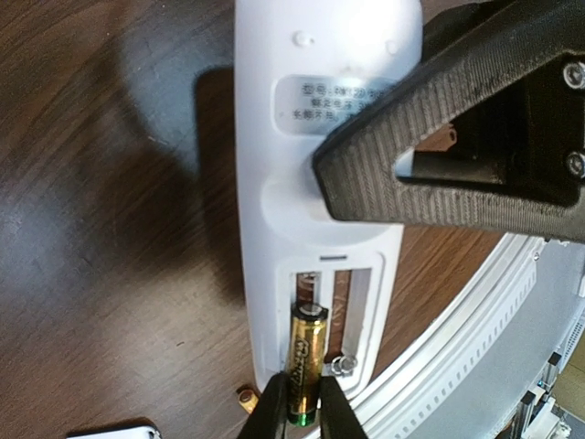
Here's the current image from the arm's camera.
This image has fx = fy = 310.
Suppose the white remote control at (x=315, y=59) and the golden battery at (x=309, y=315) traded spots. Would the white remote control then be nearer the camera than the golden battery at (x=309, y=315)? no
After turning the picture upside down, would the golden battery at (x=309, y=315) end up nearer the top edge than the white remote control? yes
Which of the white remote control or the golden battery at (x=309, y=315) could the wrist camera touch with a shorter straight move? the white remote control
